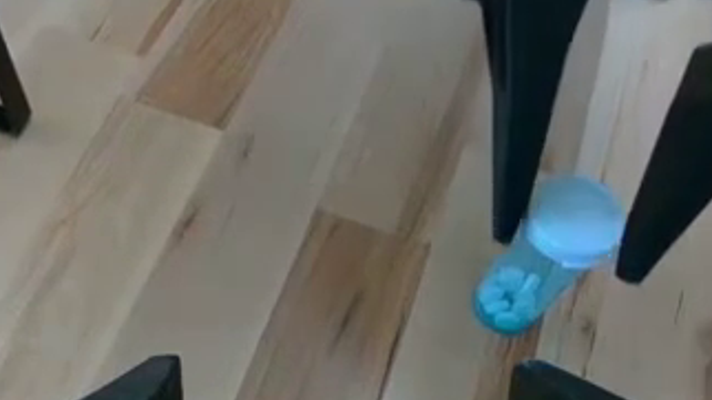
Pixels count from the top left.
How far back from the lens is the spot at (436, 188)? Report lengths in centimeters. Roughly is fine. Around 27 centimeters.
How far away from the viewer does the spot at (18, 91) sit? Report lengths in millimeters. Its depth is about 247 millimeters.
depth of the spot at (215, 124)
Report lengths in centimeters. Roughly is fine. 27 centimeters, roughly.
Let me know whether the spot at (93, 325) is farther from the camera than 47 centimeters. No
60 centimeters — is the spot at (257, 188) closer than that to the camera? Yes
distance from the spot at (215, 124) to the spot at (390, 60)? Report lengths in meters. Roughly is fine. Approximately 0.08 meters.
